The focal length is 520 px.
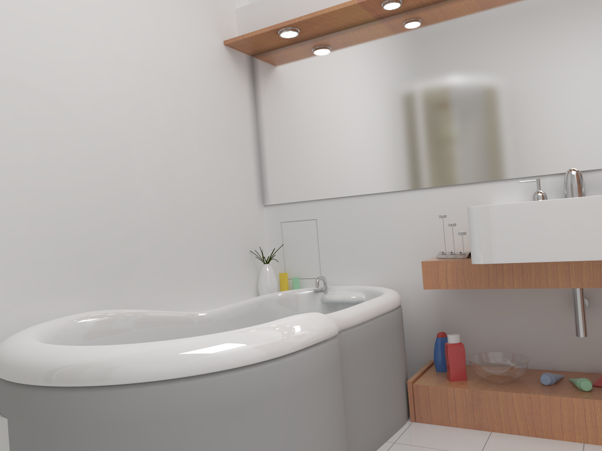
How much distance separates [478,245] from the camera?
6.39ft

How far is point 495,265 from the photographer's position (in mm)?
2097

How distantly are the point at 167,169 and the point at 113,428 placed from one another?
147 centimetres

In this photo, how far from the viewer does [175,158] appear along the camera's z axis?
8.10ft

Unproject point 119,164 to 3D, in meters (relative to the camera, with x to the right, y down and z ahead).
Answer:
(-0.76, -0.26, 2.18)

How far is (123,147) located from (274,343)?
1305mm

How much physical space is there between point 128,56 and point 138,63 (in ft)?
0.19

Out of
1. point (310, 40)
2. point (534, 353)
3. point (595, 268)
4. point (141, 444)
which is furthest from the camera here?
point (310, 40)

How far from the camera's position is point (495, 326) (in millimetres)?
2450

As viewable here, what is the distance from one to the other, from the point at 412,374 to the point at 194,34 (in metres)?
2.06

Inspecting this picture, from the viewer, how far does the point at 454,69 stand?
2493mm

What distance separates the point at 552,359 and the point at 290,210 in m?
1.52

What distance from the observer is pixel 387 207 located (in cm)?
270

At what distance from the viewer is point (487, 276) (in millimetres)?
2115

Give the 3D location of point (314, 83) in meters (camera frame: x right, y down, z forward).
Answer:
(0.08, -0.79, 2.88)

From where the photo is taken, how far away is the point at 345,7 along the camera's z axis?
8.16 feet

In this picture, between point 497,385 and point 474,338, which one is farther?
point 474,338

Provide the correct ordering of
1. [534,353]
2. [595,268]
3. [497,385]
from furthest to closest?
[534,353], [497,385], [595,268]

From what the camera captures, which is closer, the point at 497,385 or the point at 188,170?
the point at 497,385

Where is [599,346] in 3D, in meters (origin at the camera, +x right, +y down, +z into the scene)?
(1.28, 0.52, 2.24)

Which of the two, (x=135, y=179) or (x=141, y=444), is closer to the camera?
(x=141, y=444)

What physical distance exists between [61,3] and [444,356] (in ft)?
7.22

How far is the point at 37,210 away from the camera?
185 centimetres
